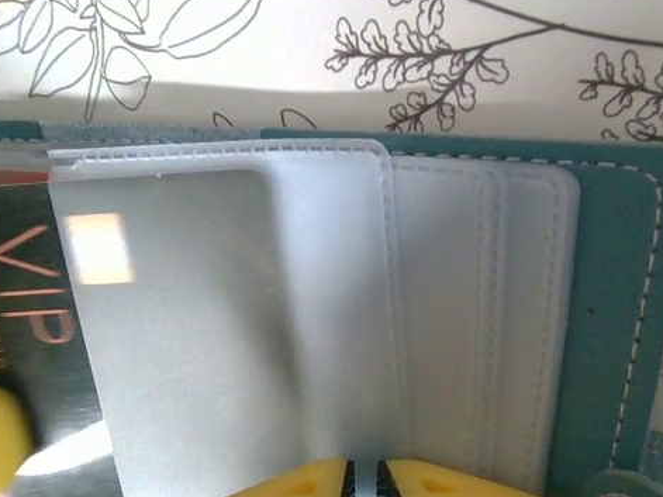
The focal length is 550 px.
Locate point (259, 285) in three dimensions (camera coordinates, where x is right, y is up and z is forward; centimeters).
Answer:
(-1.1, -0.5, 8.2)

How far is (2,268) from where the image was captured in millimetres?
88

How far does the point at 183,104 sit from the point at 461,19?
0.045 metres

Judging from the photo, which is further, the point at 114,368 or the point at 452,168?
the point at 114,368

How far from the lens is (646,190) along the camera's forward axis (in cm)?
6.2

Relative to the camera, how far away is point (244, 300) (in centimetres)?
8.3

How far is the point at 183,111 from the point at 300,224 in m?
0.030

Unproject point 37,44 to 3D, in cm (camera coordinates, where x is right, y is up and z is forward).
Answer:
(-5.0, 3.5, 9.8)

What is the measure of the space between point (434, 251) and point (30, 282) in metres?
0.063

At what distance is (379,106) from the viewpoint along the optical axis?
7.9 centimetres

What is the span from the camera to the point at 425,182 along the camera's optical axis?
7.0 centimetres

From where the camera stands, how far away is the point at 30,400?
96 millimetres

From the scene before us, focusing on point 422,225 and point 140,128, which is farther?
point 140,128

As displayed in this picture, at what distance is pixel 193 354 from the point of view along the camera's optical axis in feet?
0.287

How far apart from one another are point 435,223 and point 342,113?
2.2 centimetres

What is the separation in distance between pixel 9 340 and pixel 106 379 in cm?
1.7

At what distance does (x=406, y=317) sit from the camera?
77mm

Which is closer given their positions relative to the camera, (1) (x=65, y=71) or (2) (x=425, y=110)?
(2) (x=425, y=110)

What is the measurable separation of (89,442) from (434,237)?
71mm

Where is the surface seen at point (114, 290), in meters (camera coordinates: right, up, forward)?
(-0.033, -0.007, 0.086)

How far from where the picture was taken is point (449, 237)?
7.1 centimetres
